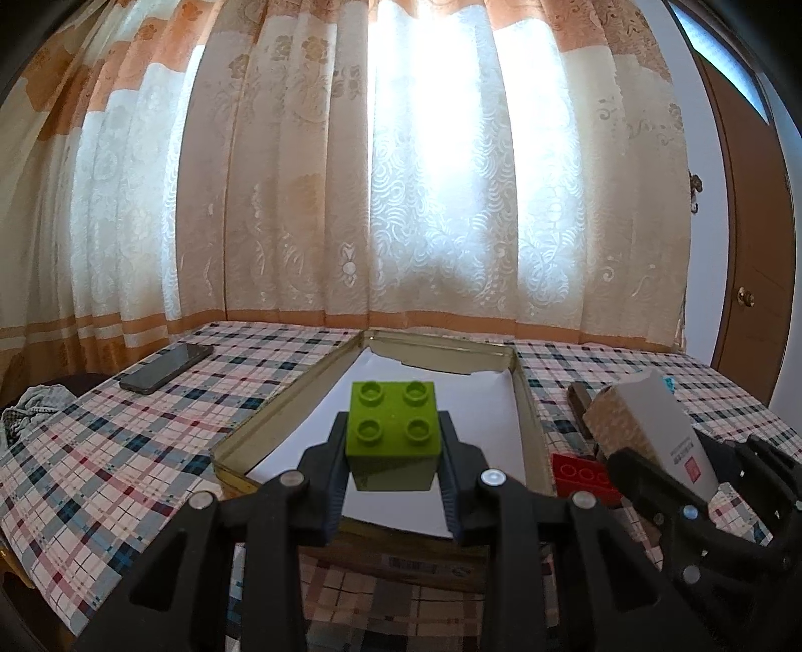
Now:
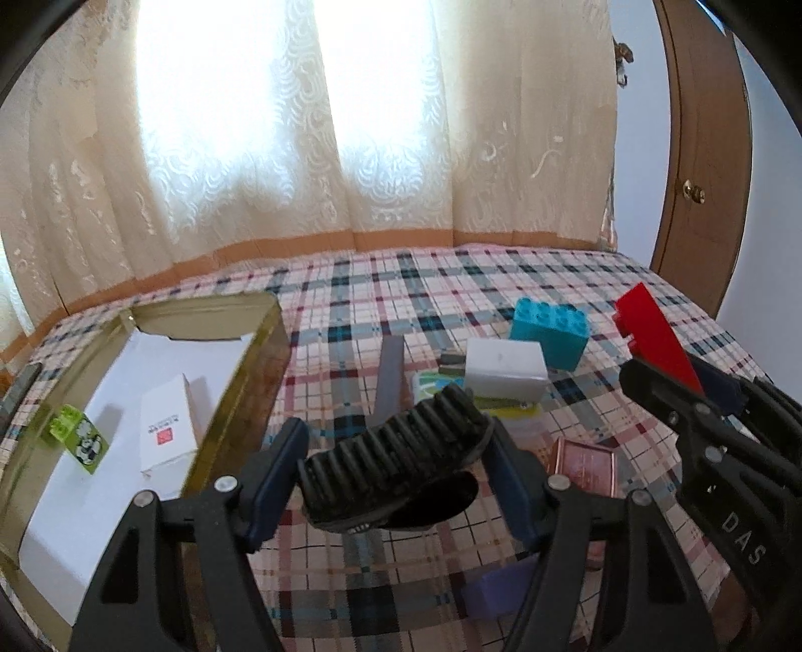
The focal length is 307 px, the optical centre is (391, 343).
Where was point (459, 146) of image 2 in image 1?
[591, 269]
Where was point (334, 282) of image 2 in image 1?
hidden
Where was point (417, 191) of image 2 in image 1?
[563, 299]
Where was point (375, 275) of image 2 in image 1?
[536, 354]
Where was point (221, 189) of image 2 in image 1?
[423, 265]
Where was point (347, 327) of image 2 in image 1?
[536, 380]
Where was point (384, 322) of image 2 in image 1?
[557, 381]
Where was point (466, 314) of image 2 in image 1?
[602, 383]
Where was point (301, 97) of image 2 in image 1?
[502, 214]
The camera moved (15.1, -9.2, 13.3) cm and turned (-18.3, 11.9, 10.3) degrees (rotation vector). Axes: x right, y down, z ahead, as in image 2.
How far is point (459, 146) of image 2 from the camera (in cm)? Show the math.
Same point in image 1: (591, 269)
Lens distortion: too large to triangulate
Estimated depth: about 35.3 cm
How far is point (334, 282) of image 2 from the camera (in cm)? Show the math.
Same point in image 1: hidden, so can't triangulate
Estimated depth: about 35.6 cm
